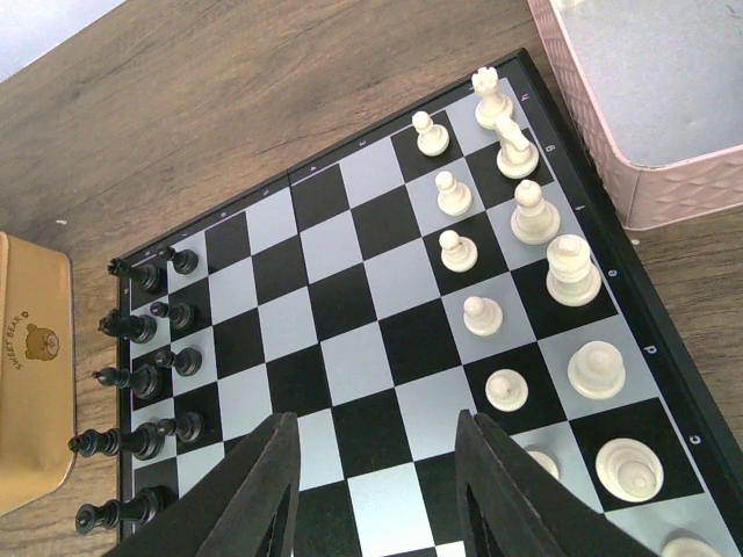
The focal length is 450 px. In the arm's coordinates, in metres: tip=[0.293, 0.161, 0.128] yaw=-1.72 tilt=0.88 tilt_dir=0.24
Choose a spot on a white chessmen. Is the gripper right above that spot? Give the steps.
White chessmen: at (535, 219)
Where the gripper would land: (480, 444)
Gap right in the image ~ 0.033 m
Gap up in the image ~ 0.084 m
Image right, in the arm's axes = (cos(yaw), sin(yaw)) = (cos(-1.72), sin(-1.72)) = (-0.149, -0.989)
Image up, in the arm's axes = (-sin(yaw), cos(yaw)) = (0.989, -0.149)
Move = gap right * image right + gap up * image up = 0.033 * (-0.149, -0.989) + 0.084 * (0.989, -0.149) = (0.078, -0.045) m
Goal = tip + move = (0.293, 0.161) + (0.078, -0.045) = (0.371, 0.116) m
Length of the move = sqrt(0.078**2 + (-0.045)**2) = 0.090 m
Lined up (within 0.02 m)? 0.090 >= 0.02, so no
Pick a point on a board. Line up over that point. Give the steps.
Board: at (326, 298)
Where the gripper would land: (480, 444)
Gap right in the image ~ -0.070 m
Gap up in the image ~ 0.068 m
Image right, in the arm's axes = (cos(yaw), sin(yaw)) = (cos(-1.72), sin(-1.72)) = (-0.149, -0.989)
Image up, in the arm's axes = (-sin(yaw), cos(yaw)) = (0.989, -0.149)
Move = gap right * image right + gap up * image up = -0.070 * (-0.149, -0.989) + 0.068 * (0.989, -0.149) = (0.078, 0.059) m
Goal = tip + move = (0.293, 0.161) + (0.078, 0.059) = (0.371, 0.220) m
Length of the move = sqrt(0.078**2 + 0.059**2) = 0.098 m
Lined up before the move (within 0.02 m)? 0.098 >= 0.02, so no
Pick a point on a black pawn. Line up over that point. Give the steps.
Black pawn: at (137, 511)
Where the gripper would land: (480, 444)
Gap right in the image ~ -0.167 m
Gap up in the image ~ -0.032 m
Image right, in the arm's axes = (cos(yaw), sin(yaw)) = (cos(-1.72), sin(-1.72)) = (-0.149, -0.989)
Image up, in the arm's axes = (-sin(yaw), cos(yaw)) = (0.989, -0.149)
Move = gap right * image right + gap up * image up = -0.167 * (-0.149, -0.989) + (-0.032) * (0.989, -0.149) = (-0.007, 0.170) m
Goal = tip + move = (0.293, 0.161) + (-0.007, 0.170) = (0.286, 0.331) m
Length of the move = sqrt((-0.007)**2 + 0.170**2) = 0.170 m
Lined up before the move (within 0.02 m)? 0.170 >= 0.02, so no
